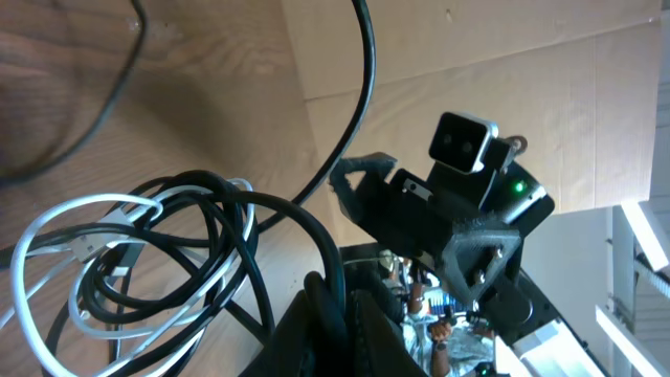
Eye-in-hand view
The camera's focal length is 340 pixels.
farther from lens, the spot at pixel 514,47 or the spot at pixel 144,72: the spot at pixel 514,47
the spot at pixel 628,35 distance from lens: 69.4cm
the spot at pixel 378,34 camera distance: 77.7cm
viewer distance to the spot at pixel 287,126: 70.2cm
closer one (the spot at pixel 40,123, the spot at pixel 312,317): the spot at pixel 312,317
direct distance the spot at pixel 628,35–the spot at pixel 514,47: 21.7cm
